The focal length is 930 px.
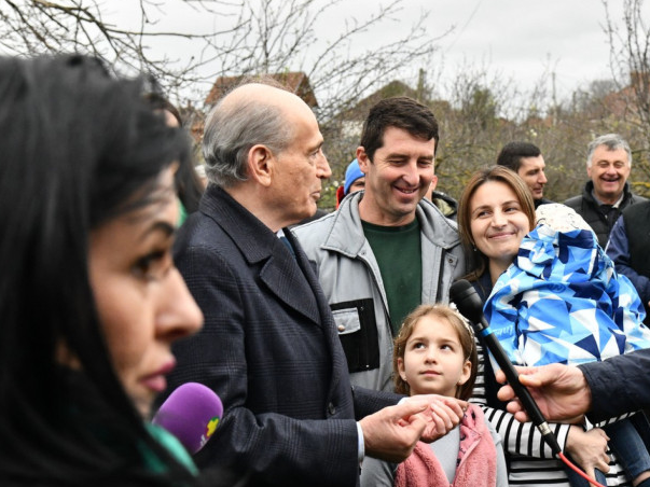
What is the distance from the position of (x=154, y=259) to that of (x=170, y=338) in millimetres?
127

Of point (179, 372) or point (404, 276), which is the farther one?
point (404, 276)

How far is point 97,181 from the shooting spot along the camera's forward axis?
1.01 m

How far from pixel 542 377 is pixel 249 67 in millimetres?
6546

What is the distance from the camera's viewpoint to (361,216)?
4.05m

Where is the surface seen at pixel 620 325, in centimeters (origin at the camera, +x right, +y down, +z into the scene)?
(116, 32, 356)

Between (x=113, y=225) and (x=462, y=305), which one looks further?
(x=462, y=305)

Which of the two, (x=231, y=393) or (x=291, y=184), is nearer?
(x=231, y=393)

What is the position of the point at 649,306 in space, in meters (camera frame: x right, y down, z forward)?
(2.15, 0.42, 5.99)

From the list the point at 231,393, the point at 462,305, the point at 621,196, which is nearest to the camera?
the point at 231,393

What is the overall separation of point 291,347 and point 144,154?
1644 millimetres

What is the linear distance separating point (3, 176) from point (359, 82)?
9.49 meters

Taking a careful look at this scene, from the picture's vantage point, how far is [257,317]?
8.57 feet

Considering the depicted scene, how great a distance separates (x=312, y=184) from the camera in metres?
3.02

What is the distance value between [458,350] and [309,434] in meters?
1.03

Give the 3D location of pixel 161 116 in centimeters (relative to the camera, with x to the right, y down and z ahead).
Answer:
(-20, -15, 114)

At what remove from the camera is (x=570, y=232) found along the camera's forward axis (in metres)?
3.55

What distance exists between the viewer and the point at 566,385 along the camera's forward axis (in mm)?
2998

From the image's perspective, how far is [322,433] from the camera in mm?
2506

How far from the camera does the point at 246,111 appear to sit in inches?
120

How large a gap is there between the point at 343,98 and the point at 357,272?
22.4 feet

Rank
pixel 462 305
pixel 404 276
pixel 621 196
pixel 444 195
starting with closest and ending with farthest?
pixel 462 305 < pixel 404 276 < pixel 444 195 < pixel 621 196

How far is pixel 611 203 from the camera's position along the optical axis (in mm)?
7185
